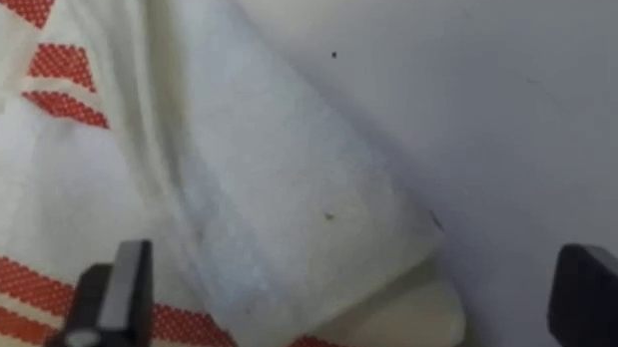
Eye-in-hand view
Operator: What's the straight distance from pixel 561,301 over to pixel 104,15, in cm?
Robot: 13.4
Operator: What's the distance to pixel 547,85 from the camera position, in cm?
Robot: 22.0
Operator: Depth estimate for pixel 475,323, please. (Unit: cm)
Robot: 22.9
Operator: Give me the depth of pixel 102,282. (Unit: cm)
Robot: 13.7
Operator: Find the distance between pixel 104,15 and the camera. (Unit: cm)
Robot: 19.5
